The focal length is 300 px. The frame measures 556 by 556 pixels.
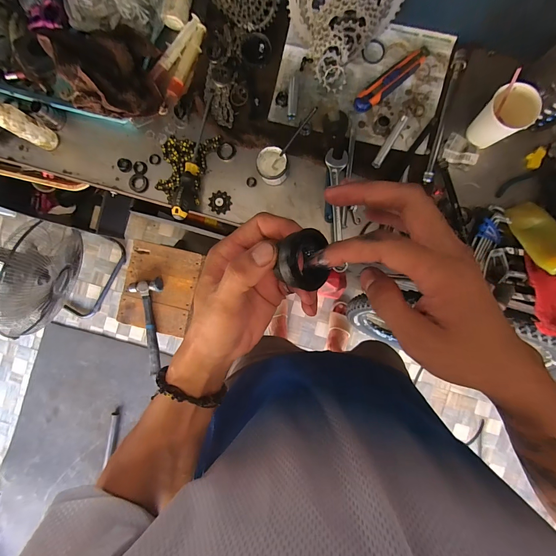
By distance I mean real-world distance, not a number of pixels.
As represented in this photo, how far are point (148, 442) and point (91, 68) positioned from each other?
0.570 meters

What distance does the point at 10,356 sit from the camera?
1560 millimetres

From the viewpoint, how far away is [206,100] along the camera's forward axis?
56.2cm

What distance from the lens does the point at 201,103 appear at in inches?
22.12

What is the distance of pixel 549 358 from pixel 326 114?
3.190 feet

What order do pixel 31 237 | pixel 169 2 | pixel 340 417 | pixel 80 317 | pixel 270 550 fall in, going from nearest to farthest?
pixel 270 550 → pixel 340 417 → pixel 169 2 → pixel 31 237 → pixel 80 317

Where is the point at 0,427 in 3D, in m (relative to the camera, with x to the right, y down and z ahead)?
(-1.416, 0.764, 1.531)

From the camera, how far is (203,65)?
56.1 cm

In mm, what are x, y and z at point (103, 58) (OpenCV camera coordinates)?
(-291, -366, 501)

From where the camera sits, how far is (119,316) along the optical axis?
1085 millimetres

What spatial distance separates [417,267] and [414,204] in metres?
0.046

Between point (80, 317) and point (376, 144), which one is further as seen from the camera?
point (80, 317)

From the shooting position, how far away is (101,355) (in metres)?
1.541

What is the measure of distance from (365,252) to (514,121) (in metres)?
0.486

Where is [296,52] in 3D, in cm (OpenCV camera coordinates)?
(3.4, -41.2, 54.8)

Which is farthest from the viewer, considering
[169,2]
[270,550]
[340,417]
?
[169,2]

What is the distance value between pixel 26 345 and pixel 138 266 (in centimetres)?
100.1

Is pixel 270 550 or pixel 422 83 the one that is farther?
pixel 422 83

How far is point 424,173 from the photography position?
0.535 m

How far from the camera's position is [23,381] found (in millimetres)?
1560

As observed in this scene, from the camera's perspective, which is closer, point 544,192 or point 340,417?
point 340,417

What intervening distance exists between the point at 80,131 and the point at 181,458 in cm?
62.7

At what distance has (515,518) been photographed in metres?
0.230
